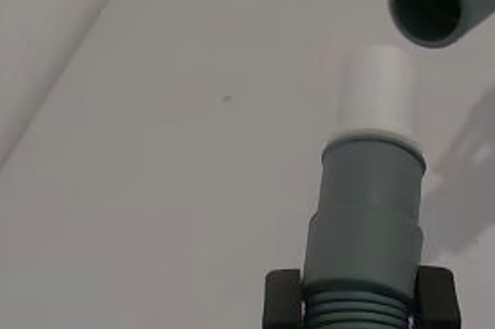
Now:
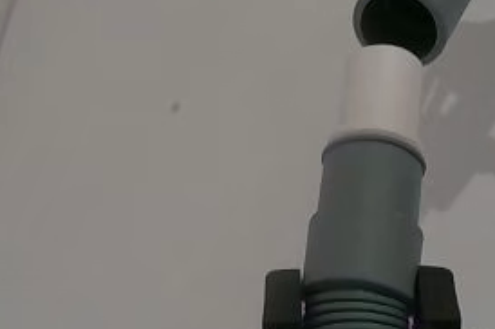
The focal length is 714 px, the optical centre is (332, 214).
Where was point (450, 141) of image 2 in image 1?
[476, 190]
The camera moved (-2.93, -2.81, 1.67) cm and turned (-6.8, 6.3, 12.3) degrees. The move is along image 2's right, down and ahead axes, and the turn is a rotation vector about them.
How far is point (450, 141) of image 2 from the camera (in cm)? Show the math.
In image 1: (476, 190)
Lens distortion: small
Corrected for the turn = (476, 190) rotated by (6.8, -6.3, -12.3) degrees = (380, 84)
Disparity in x = 380 − 450 = -70 px
Pixels from centre = 380 − 332 = 48 px
Depth = (focal length × move right − pixels from centre × move ahead) / disparity = (714 × (-2.93) − 48 × 1.67) / (-70) = (-2092.02 − 80.16) / (-70) = -2172.18 / (-70) = 31.0 cm
